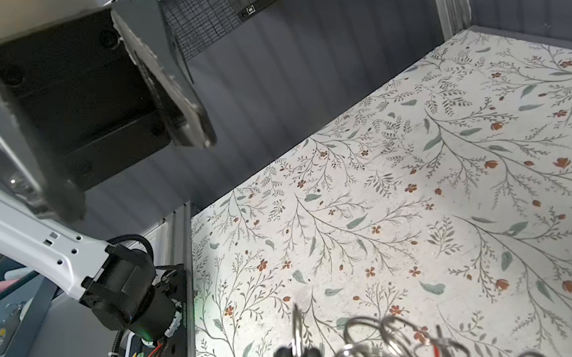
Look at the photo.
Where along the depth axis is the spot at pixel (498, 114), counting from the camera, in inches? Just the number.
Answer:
19.0
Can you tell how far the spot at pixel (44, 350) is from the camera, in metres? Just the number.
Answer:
0.666
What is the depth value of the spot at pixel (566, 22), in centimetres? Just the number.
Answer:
52.7
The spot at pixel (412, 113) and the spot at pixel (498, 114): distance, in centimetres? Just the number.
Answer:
14.1
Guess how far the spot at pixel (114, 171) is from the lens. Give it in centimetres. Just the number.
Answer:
17.5
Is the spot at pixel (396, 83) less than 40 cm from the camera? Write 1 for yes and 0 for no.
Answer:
0
